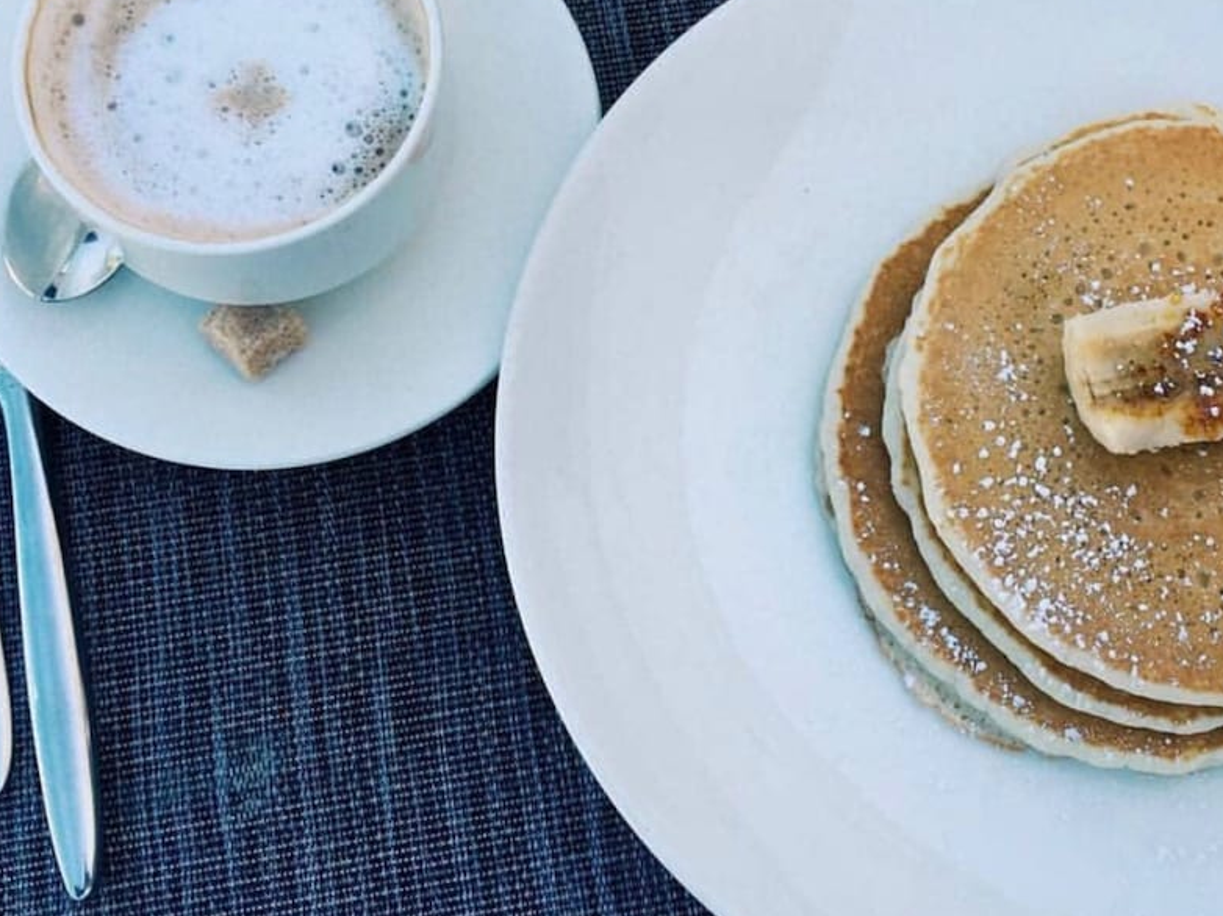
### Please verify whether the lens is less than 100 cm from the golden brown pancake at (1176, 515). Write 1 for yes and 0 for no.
1

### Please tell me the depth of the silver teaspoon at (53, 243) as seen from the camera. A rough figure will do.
59 cm

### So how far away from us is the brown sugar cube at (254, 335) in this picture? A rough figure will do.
59 cm

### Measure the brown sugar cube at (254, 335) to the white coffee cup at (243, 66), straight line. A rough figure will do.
6 cm

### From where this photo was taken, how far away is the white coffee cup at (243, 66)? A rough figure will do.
59 cm

